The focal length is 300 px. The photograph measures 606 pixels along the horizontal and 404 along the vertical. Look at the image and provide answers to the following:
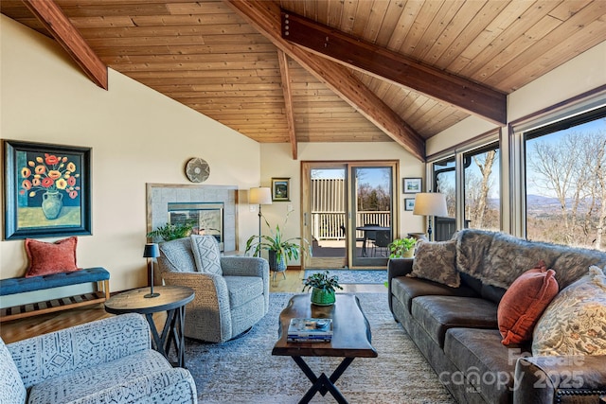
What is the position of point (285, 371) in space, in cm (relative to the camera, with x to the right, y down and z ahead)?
(-13, 127, 223)

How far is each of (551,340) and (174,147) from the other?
4.74 meters

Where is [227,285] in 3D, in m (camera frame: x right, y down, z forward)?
(-0.72, 0.80, 2.86)

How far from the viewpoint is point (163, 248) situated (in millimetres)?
2762

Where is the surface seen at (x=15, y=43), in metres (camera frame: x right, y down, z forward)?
(-3.29, -1.82, 3.42)

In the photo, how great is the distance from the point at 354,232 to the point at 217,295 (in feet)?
11.6

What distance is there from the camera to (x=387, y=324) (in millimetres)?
3055

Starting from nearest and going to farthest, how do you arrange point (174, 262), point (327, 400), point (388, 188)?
point (327, 400) → point (174, 262) → point (388, 188)

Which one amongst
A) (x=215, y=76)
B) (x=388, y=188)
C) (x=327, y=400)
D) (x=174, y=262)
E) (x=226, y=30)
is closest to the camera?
(x=327, y=400)

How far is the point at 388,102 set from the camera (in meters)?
4.45

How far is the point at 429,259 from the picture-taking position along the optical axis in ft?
9.88

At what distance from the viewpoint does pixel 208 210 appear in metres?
5.02

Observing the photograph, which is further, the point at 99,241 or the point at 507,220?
the point at 99,241

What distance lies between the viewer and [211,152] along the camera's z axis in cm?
500

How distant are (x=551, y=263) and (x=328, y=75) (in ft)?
9.34

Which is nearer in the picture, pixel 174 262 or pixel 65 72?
pixel 174 262

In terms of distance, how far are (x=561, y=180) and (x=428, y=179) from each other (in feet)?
9.37

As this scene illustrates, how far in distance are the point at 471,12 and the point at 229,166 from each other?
13.2ft

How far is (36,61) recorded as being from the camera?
3.53 metres

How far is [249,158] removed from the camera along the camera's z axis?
550 centimetres

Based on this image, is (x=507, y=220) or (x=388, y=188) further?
(x=388, y=188)

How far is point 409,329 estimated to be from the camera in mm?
2615

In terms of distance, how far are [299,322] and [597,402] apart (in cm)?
139
